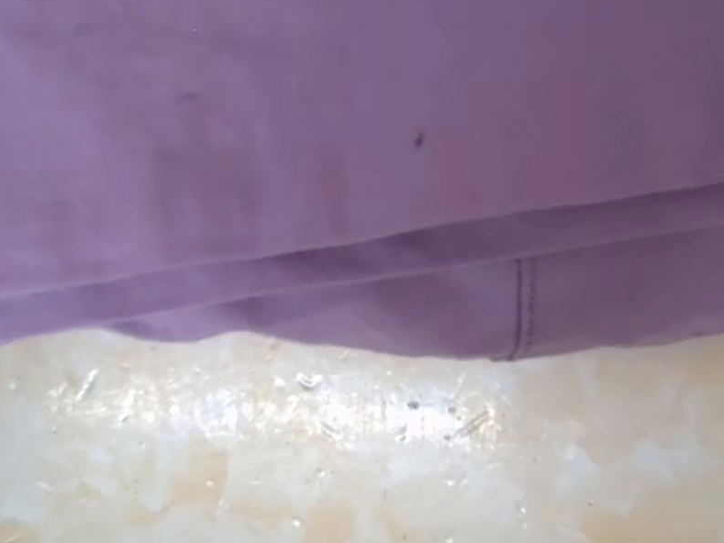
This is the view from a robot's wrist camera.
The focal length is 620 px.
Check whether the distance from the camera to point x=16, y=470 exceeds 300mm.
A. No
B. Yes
A. No
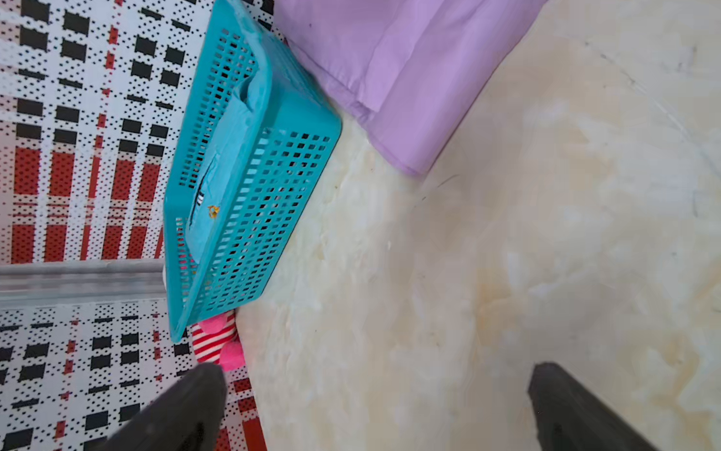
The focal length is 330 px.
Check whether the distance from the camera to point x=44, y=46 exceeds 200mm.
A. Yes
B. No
A. Yes
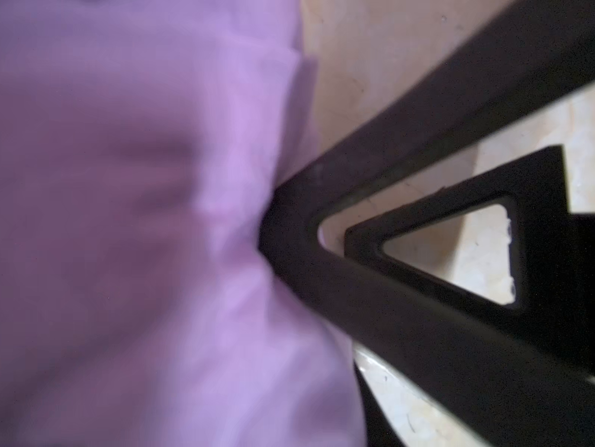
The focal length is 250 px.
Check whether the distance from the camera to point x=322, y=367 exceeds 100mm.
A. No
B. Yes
A. No
